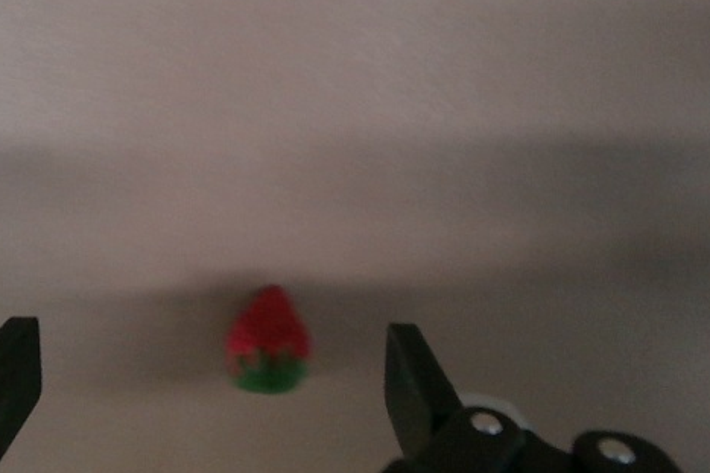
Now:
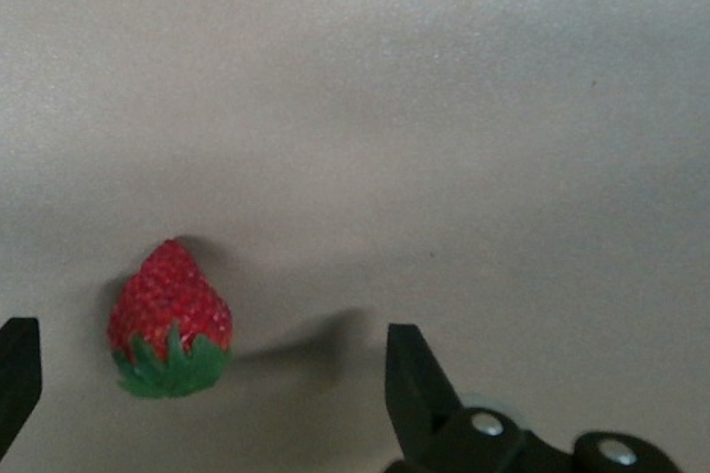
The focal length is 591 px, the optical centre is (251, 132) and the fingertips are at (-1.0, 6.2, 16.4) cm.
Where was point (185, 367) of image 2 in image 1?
[276, 374]
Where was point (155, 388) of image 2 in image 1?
[256, 386]
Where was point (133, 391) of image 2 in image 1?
[240, 386]
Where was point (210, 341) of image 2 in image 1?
[295, 356]
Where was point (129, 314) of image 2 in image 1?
[240, 334]
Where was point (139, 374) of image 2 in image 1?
[245, 377]
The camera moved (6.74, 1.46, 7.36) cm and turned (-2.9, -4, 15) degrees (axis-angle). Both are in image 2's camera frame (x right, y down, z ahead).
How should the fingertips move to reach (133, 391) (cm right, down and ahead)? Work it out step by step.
In image 1: (240, 386)
Lens distortion: small
Without the rotation = (240, 386) rotated by (2.9, 4, -15) degrees = (342, 342)
Shift in x = 342 − 133 = 209 px
Pixels from centre = 342 − 251 = 91 px
Depth = (focal length × move right − pixels from centre × move ahead) ÷ shift = (591 × 6.74 − 91 × 7.36) ÷ 209 = (3983.34 − 669.76) ÷ 209 = 3313.58 ÷ 209 = 15.9 cm
Right of the camera = (x − centre x) × depth ÷ focal length = (133 − 251) × 15.9 ÷ 591 = -3.2 cm
Down from the camera = (y − centre y) × depth ÷ focal length = (391 − 132) × 15.9 ÷ 591 = 7.0 cm
From the fingertips = (right, down, depth) − fingertips = (-3.2, 7.0, 15.9) − (-1.0, 6.2, 16.4) = (-2.2, 0.8, -0.5) cm
Between the fingers? maybe
